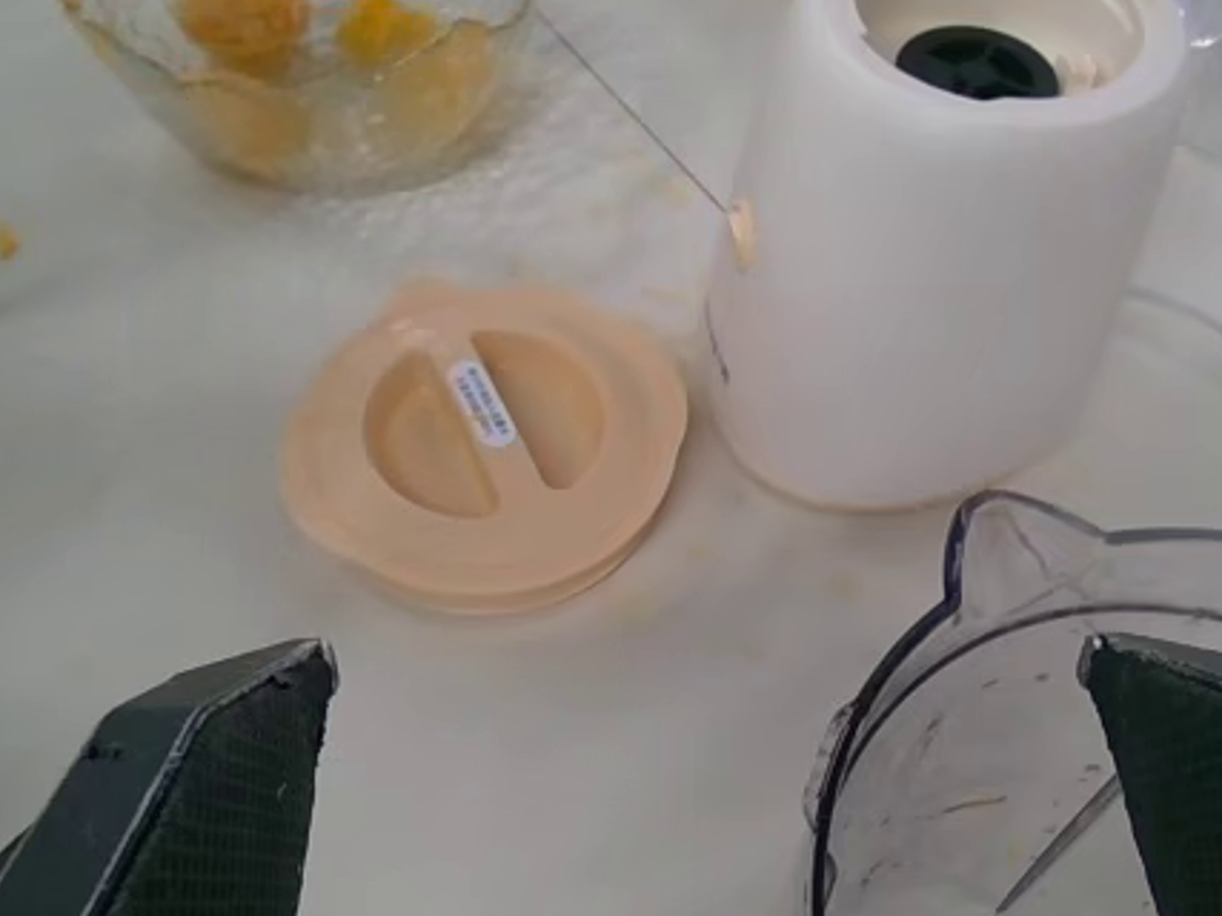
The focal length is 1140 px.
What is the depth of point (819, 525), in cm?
38.3
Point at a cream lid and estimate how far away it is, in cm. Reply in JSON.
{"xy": [485, 445], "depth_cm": 35.8}
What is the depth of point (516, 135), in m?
0.479
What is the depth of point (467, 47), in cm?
41.1
